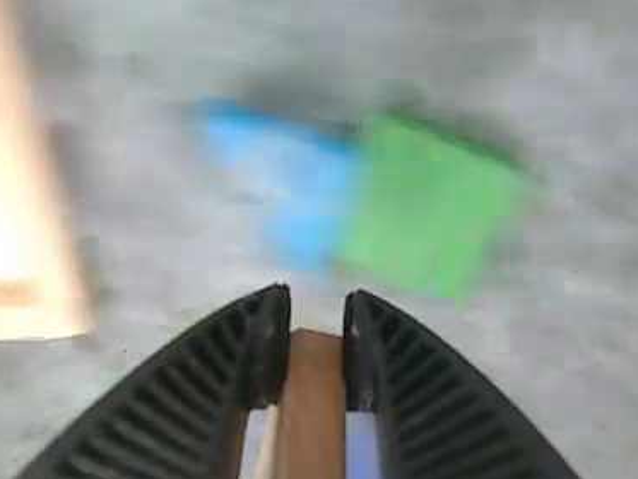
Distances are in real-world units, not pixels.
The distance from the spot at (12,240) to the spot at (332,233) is 3 inches.
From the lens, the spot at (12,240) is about 8 inches away.
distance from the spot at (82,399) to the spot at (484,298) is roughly 4 inches
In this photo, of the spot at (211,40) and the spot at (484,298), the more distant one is the spot at (484,298).
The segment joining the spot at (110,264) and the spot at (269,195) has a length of 2 inches.
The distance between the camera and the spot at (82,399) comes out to 9 inches.
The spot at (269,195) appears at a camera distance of 7 inches.
